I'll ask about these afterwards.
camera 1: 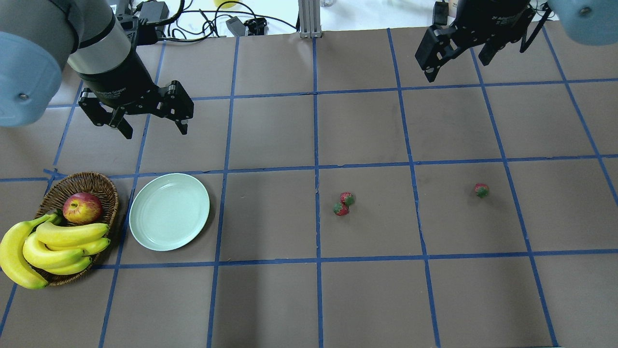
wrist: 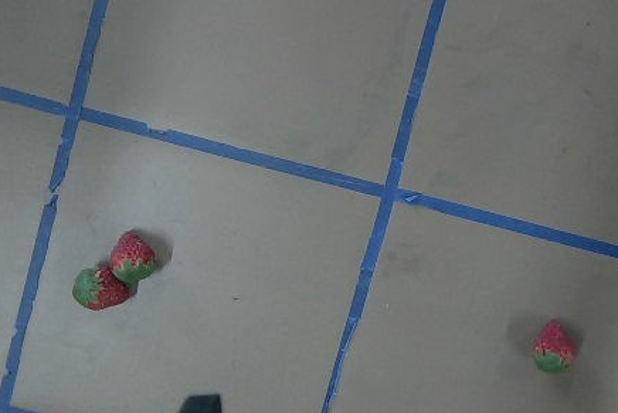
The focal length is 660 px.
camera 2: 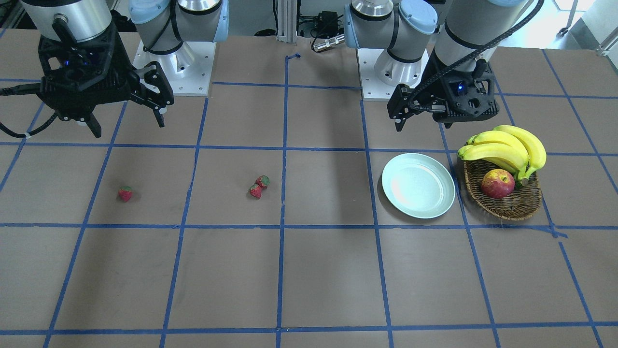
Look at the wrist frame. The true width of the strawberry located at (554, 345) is three centimetres.
